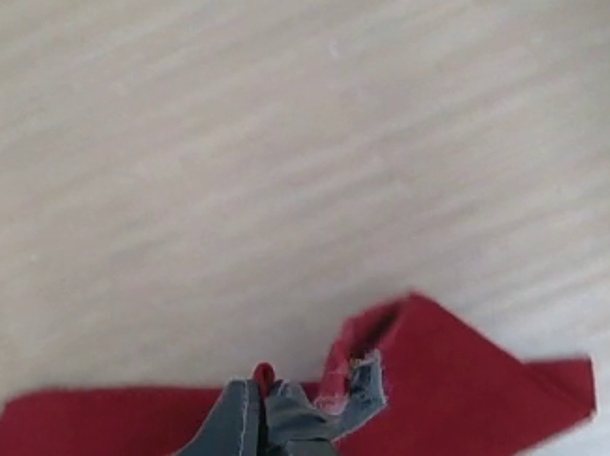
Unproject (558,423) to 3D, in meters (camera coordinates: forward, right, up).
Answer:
(0.444, 0.156, -0.120)

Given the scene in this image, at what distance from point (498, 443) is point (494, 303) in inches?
3.46

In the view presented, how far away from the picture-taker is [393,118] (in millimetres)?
505

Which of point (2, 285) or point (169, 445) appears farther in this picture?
point (2, 285)

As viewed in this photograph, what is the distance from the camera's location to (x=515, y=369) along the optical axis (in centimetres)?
45.5

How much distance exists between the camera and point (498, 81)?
1.650 ft

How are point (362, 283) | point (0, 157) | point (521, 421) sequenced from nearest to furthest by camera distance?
point (521, 421) → point (362, 283) → point (0, 157)

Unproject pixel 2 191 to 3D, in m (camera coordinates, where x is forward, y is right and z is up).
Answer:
(0.525, -0.218, 0.026)

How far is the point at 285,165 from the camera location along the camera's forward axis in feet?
1.659

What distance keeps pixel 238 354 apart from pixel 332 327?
0.064 m

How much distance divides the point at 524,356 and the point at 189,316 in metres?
0.218

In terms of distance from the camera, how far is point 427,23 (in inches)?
20.40

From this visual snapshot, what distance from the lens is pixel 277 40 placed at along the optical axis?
52.8 cm

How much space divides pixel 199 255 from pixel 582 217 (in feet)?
0.822

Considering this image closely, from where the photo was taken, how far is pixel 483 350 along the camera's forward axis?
0.460 metres

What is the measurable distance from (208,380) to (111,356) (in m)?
0.070

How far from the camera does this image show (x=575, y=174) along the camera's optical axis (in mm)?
483

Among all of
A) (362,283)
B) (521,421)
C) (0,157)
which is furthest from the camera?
(0,157)

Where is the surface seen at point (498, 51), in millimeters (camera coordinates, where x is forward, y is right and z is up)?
(508, 128, 116)

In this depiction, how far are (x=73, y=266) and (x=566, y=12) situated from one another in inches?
14.72

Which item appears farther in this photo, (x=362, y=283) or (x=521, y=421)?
(x=362, y=283)

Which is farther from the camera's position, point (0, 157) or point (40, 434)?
point (0, 157)

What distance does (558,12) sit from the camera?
20.06 inches
